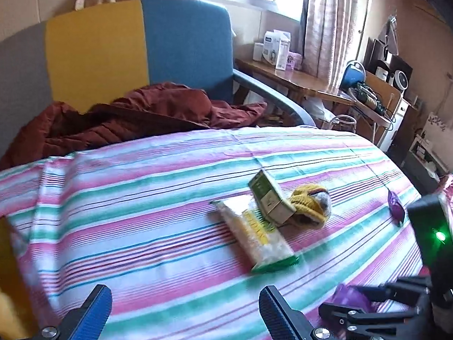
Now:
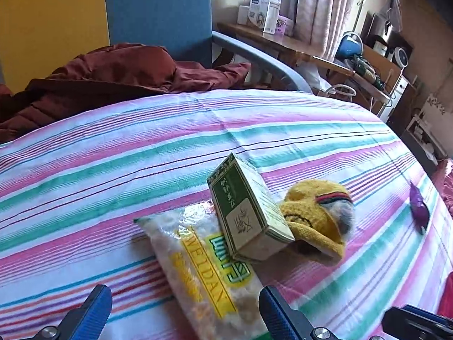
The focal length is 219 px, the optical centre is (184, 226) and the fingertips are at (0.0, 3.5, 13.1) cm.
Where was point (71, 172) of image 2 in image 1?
[159, 175]
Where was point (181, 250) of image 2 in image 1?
[239, 215]
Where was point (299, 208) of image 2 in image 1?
[298, 198]
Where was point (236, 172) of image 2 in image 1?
[264, 178]
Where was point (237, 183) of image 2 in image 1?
[265, 183]
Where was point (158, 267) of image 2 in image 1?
[224, 226]
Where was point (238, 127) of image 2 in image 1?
[261, 155]
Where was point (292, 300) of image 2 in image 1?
[298, 250]
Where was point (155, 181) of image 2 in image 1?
[216, 185]
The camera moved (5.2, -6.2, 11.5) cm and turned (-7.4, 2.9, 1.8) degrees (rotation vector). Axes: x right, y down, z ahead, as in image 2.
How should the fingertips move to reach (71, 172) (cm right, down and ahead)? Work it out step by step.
Same point in image 1: (159, 175)
Lens distortion: too large to triangulate
Depth ≈ 18.2 cm
Right of the camera ≈ -10.6 cm
Down from the camera ≈ -5.1 cm
Offset = (right, down, depth) − fingertips = (-10.6, -5.1, 18.2) − (0.0, 3.5, 13.1) = (-10.6, -8.6, 5.1) cm
Is that point where the fingertips would close? no
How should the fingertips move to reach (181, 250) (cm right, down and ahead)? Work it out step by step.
Same point in image 1: (239, 215)
Lens distortion: small
Corrected for the turn = (239, 215) rotated by (7.4, -2.9, -1.8) degrees = (227, 185)
Disparity in y = 185 − 250 = -65 px
Pixels from centre = 185 − 226 = -41 px
Depth = (focal length × move down − pixels from centre × move ahead) / disparity = (219 × (-6.2) − (-41) × 11.5) / (-65) = (-1357.8 − (-471.5)) / (-65) = -886.3 / (-65) = 13.6 cm
Right of the camera = (x − centre x) × depth / focal length = (181 − 184) × 13.6 / 219 = -0.2 cm
Down from the camera = (y − centre y) × depth / focal length = (250 − 226) × 13.6 / 219 = 1.5 cm
Offset = (right, down, depth) − fingertips = (-0.2, 1.5, 13.6) − (0.0, 3.5, 13.1) = (-0.2, -2.0, 0.5) cm
Is that point where the fingertips would close? maybe
